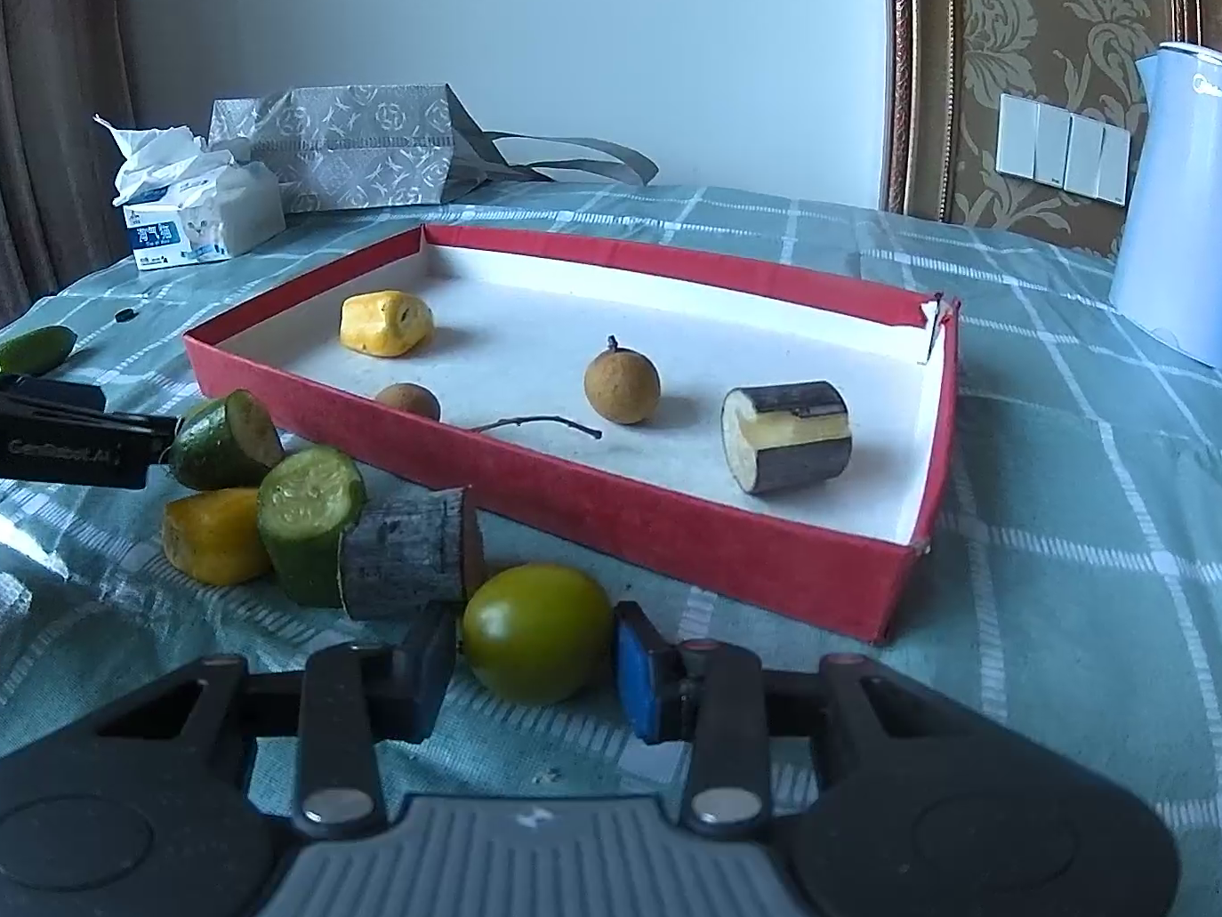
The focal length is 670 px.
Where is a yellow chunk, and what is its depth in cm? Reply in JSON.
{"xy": [385, 322], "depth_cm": 29.9}
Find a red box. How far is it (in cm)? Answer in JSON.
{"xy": [646, 511], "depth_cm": 17.1}
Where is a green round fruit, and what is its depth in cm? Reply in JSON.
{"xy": [536, 631], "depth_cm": 13.9}
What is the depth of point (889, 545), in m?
0.140
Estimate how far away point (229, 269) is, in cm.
49.7
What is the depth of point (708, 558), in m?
0.169
